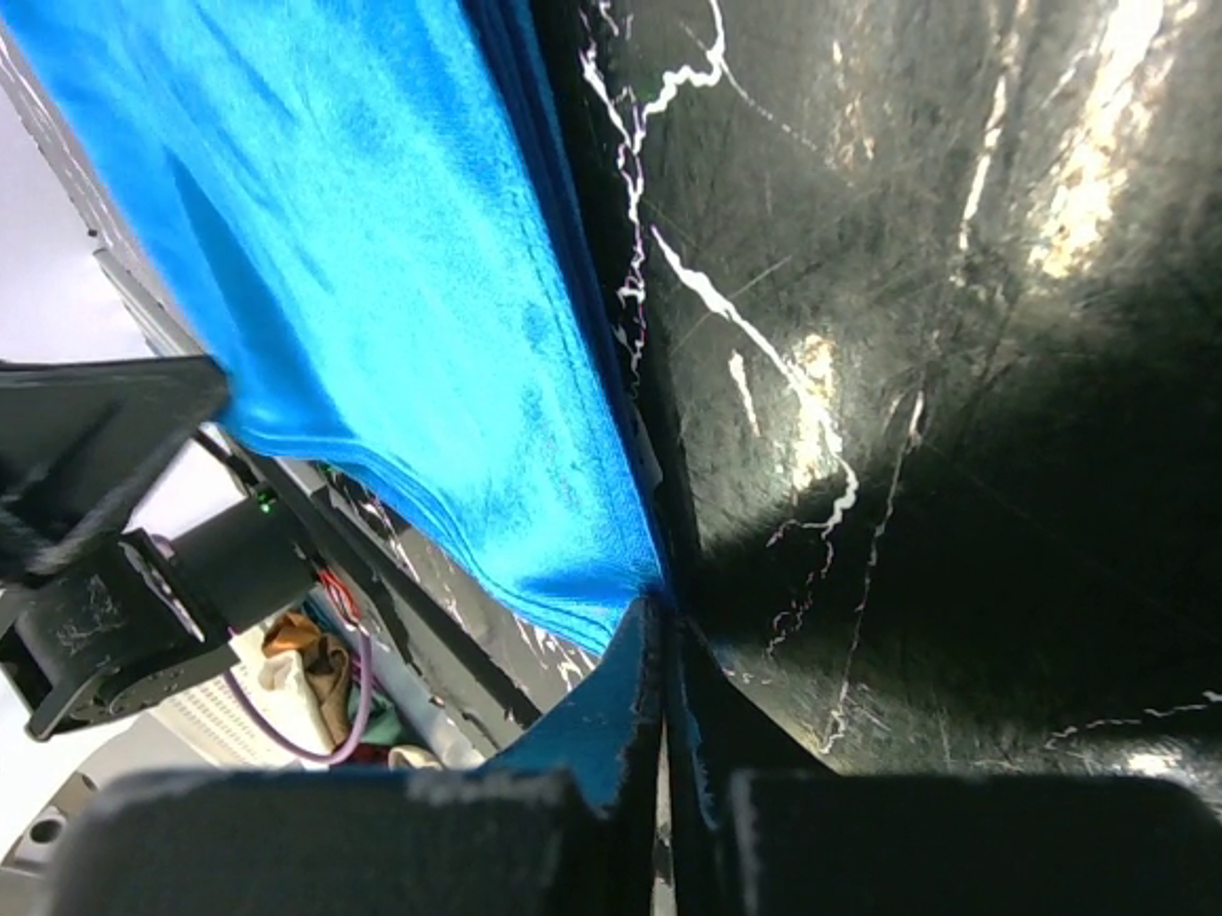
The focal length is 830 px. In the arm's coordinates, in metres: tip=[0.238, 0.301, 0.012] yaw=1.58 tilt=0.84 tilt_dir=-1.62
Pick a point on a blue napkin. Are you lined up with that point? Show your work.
Blue napkin: pixel (338, 174)
Going straight down, the gripper lands at: (675, 614)
Gap right in the picture ≈ -0.080 m
Gap up in the picture ≈ 0.058 m
Picture right, in the arm's axes = (cos(yaw), sin(yaw)) = (cos(1.58), sin(1.58)) = (-0.009, 1.000)
Picture up, in the arm's axes = (-sin(yaw), cos(yaw)) = (-1.000, -0.009)
Move = gap right × picture right + gap up × picture up = -0.080 × (-0.009, 1.000) + 0.058 × (-1.000, -0.009) = (-0.057, -0.081) m
Target = tip + move = (0.238, 0.301) + (-0.057, -0.081) = (0.181, 0.220) m
Length of the move = √((-0.057)² + (-0.081)²) = 0.099 m
Lined up (within 0.02 m)? 0.099 ≥ 0.02, so no
